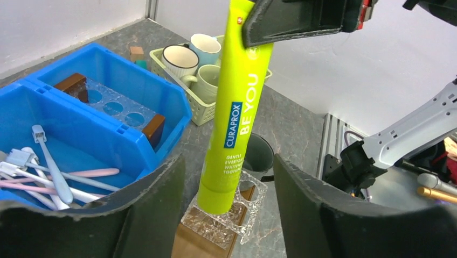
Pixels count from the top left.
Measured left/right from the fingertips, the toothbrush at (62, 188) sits 24.1 cm left.
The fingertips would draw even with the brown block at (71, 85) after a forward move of 24.7 cm.
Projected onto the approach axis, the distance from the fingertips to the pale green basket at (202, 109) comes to 28.6 cm.
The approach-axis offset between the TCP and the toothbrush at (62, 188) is 6.6 cm.
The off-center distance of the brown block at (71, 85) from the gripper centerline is 28.5 cm left.
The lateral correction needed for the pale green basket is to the left.
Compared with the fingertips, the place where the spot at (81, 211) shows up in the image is lower.
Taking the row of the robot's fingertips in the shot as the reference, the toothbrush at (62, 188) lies below it.
